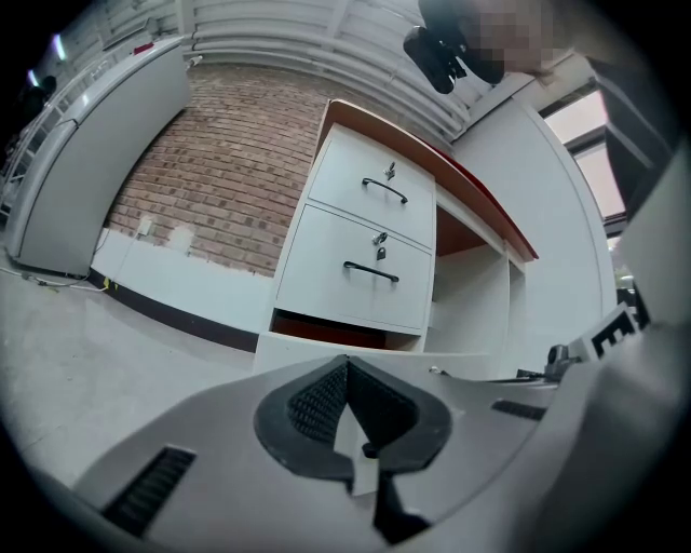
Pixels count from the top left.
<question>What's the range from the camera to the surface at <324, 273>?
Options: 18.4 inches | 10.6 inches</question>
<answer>10.6 inches</answer>
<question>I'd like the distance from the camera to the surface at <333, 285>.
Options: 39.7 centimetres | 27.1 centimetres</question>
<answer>27.1 centimetres</answer>
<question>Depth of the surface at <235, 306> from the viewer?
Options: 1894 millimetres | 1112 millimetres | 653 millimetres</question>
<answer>653 millimetres</answer>
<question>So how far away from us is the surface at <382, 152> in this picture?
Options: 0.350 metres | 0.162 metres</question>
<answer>0.350 metres</answer>
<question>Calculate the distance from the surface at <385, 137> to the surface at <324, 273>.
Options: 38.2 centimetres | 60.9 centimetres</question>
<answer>38.2 centimetres</answer>
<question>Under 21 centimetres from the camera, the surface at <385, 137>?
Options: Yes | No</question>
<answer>No</answer>
